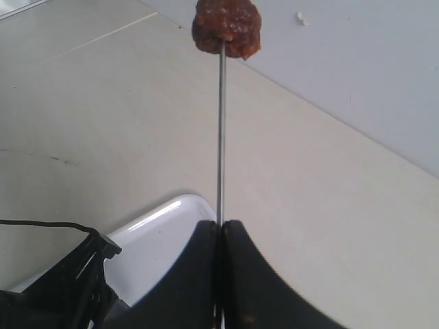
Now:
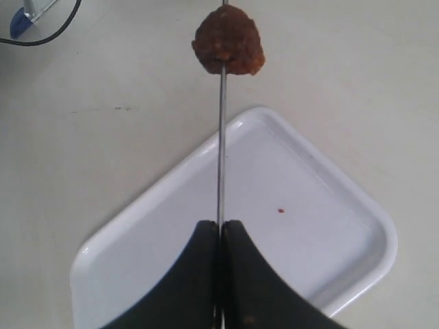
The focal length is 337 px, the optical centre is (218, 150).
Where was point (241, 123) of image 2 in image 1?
[180, 203]
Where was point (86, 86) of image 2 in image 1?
[22, 125]
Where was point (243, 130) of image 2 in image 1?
[177, 211]
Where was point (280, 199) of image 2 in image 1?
hidden
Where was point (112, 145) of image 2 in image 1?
[45, 195]
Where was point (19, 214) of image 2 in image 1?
out of view
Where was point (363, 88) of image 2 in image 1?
[273, 199]
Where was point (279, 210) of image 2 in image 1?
hidden
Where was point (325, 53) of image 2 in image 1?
[251, 162]
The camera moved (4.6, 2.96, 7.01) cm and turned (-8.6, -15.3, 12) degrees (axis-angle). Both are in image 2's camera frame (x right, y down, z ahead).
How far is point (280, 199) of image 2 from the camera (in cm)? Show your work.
Same point in image 1: hidden, so can't triangulate
Estimated depth: about 28.0 cm
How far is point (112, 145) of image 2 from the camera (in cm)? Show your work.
Same point in image 1: (45, 195)
Lens distortion: small
Corrected for the turn = (45, 195) rotated by (8.6, 15.3, -12) degrees = (155, 165)
Shift in x = 155 - 112 = 43 px
Pixels from centre = 155 - 218 = -63 px
Depth = (focal length * move right - pixels from centre * move ahead) / shift = (337 * 4.6 - (-63) * 7.01) / 43 = (1550.2 - (-441.63)) / 43 = 1991.83 / 43 = 46.3 cm
